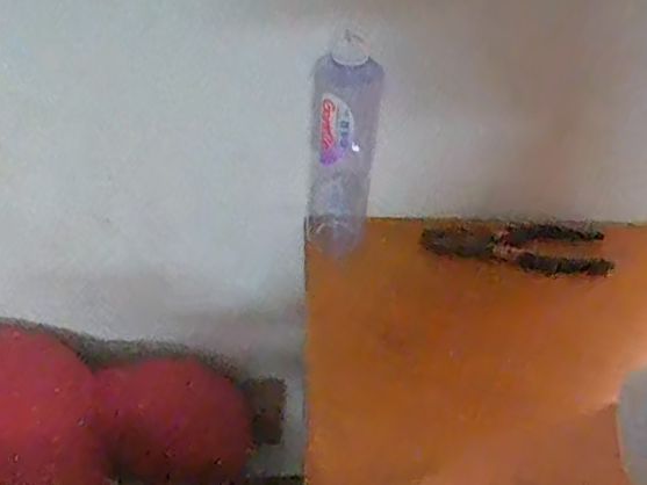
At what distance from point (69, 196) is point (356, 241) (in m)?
0.313

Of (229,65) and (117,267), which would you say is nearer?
(229,65)

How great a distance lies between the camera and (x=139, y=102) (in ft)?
2.116

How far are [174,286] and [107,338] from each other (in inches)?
5.41

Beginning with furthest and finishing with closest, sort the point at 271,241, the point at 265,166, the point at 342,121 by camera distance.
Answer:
the point at 271,241, the point at 265,166, the point at 342,121

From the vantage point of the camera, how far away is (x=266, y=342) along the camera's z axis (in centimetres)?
87.0

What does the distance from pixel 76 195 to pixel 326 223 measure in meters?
0.270

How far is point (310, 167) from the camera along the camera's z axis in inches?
25.68

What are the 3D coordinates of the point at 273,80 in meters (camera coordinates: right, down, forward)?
(-0.045, -0.148, 0.594)

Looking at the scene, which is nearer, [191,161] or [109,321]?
[191,161]

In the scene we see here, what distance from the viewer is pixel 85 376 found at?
2.670 ft

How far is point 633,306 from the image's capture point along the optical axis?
71.0cm

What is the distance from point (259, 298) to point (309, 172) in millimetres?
221

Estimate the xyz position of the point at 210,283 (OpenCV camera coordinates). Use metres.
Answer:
(-0.138, 0.050, 0.799)

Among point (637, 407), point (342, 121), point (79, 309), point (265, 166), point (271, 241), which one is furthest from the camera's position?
point (79, 309)

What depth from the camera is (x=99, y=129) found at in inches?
25.93

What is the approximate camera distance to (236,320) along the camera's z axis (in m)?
0.846

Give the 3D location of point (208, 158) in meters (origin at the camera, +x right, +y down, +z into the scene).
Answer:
(-0.118, -0.086, 0.669)

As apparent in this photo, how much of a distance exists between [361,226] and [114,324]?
0.360m

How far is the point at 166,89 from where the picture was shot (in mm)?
634

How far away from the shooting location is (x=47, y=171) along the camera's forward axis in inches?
26.61

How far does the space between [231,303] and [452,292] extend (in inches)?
10.86
